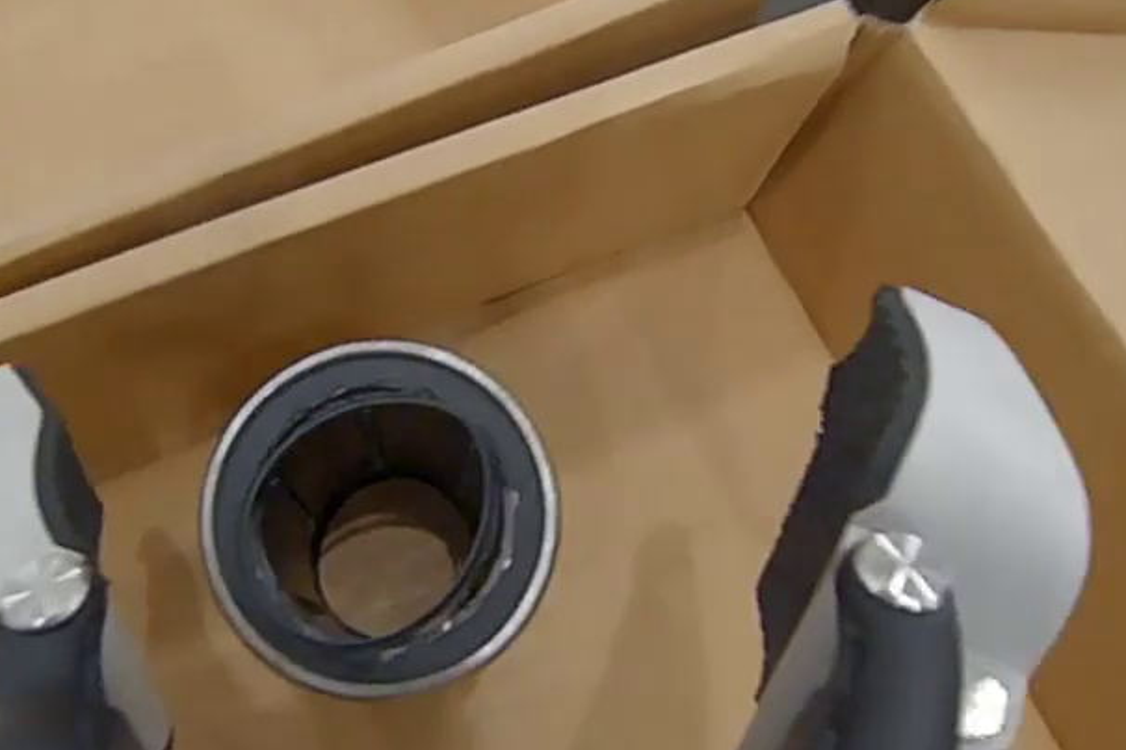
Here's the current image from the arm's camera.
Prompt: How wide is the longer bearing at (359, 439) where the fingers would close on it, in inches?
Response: 2.0 inches

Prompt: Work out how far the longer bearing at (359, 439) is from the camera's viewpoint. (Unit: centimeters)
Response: 14.7 centimeters

